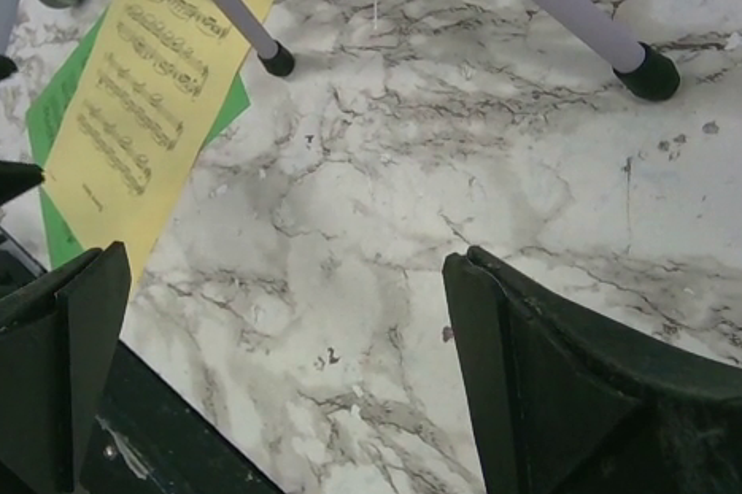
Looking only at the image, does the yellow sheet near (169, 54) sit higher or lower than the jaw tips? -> higher
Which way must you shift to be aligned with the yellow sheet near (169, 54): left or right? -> left
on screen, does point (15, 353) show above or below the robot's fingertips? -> below
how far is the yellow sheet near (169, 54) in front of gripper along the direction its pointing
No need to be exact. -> 34cm
